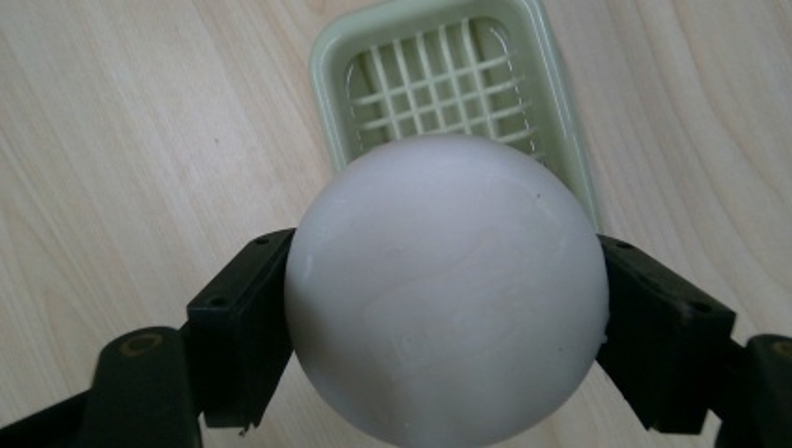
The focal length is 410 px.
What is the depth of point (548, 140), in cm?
15.0
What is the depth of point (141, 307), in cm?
18.3
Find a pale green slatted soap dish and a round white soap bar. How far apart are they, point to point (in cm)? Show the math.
Pale green slatted soap dish: pixel (430, 66), depth: about 16.0 cm
Round white soap bar: pixel (447, 280), depth: about 7.0 cm
Gap across the image: about 7.2 cm
Depth gap = 16.0 - 7.0 = 9.0 cm
Total distance = sqrt(gap across the image^2 + depth gap^2) = sqrt(7.2^2 + 9.0^2) = 11.5 cm
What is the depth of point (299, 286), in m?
0.077
